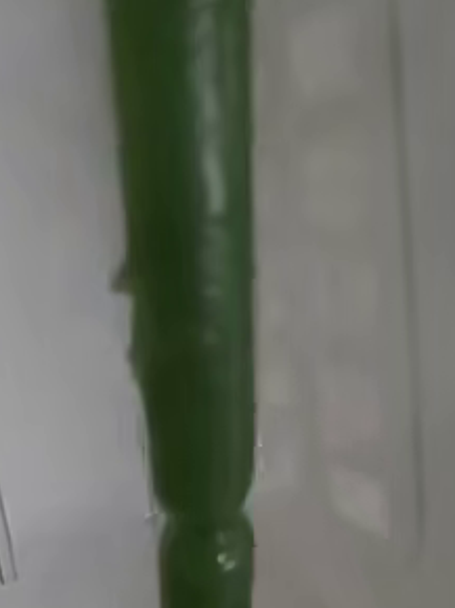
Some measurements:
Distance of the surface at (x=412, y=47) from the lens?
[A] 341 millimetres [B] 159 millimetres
B
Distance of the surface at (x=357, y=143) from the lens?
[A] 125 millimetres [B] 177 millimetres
B
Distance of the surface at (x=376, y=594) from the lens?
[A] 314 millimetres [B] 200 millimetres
B
